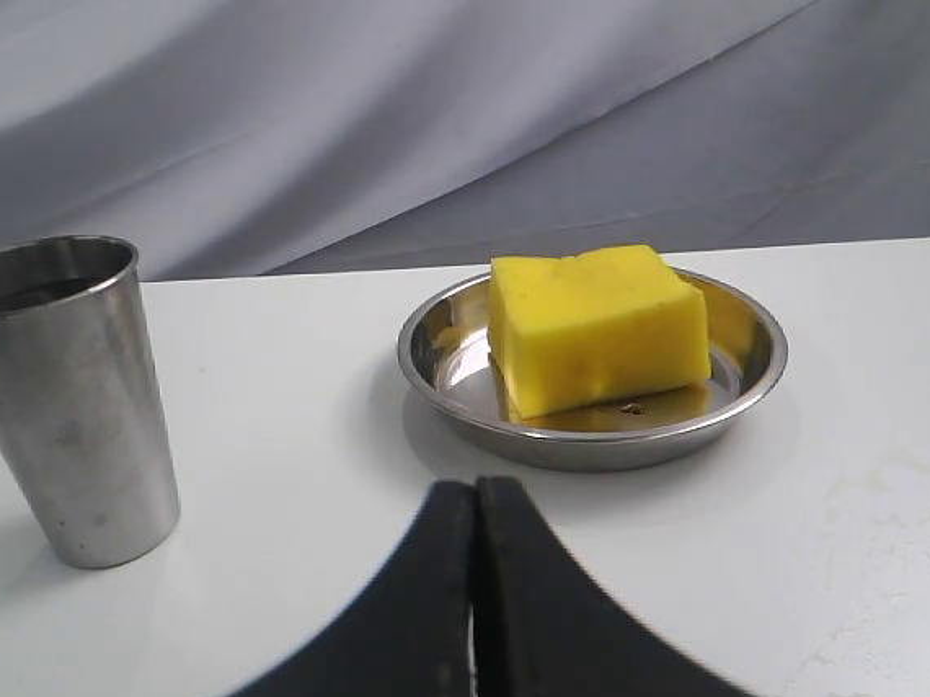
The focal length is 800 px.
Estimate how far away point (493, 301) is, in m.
0.525
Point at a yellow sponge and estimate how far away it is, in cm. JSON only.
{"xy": [599, 327], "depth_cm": 44.9}
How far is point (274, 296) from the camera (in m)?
0.664
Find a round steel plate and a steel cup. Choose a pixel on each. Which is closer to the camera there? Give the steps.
Round steel plate: pixel (751, 377), depth ≈ 45.9 cm
Steel cup: pixel (67, 392), depth ≈ 34.1 cm
Depths: 34.1 < 45.9
Answer: steel cup
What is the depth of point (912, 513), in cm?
38.3
